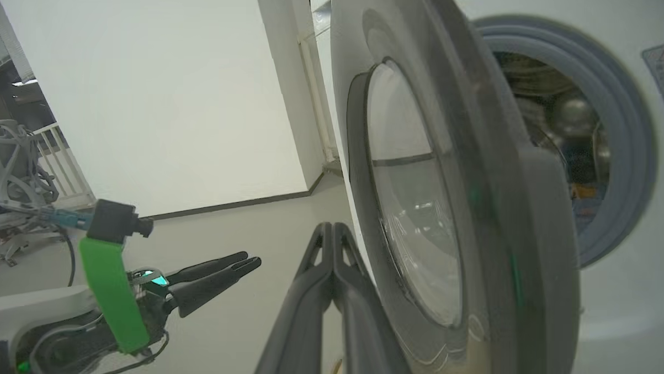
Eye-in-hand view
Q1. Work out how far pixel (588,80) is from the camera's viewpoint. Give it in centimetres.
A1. 23.6 centimetres

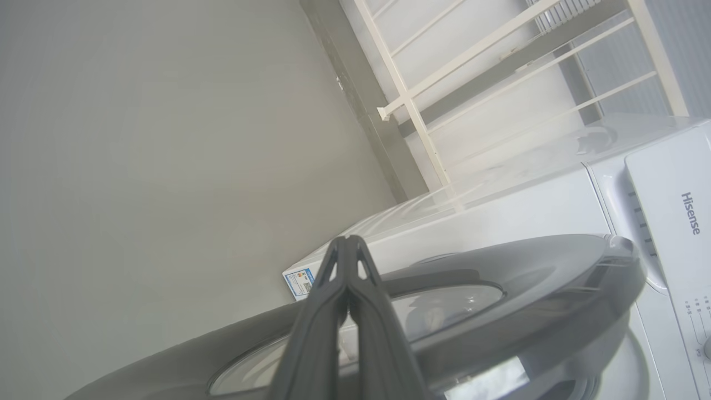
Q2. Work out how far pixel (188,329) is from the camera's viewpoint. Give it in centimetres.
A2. 52.4 centimetres

